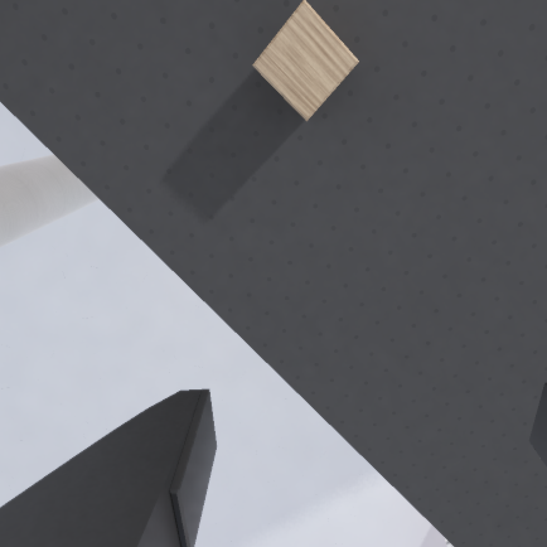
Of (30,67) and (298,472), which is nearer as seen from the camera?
(30,67)

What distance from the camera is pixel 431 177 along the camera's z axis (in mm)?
165

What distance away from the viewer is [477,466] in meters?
0.216

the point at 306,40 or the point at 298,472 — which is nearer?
the point at 306,40

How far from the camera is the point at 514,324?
7.28 inches

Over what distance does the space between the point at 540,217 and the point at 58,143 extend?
0.189 m

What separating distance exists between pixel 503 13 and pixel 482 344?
0.128 metres

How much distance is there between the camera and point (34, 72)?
16.3 cm

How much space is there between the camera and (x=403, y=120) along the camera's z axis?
0.521ft

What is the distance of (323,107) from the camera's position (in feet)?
0.523

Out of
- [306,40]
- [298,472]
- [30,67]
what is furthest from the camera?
[298,472]

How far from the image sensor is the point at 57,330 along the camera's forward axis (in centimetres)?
119.5

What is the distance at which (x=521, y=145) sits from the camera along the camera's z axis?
6.24 inches

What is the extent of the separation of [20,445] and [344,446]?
1015mm

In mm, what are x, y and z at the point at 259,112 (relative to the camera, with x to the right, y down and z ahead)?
(-5, -58, 162)

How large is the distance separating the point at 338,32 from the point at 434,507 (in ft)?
0.777

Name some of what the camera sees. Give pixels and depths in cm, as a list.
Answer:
- block [305, 61]: 13.4 cm

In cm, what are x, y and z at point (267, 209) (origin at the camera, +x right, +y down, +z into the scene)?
(-0.2, -2.5, 17.4)
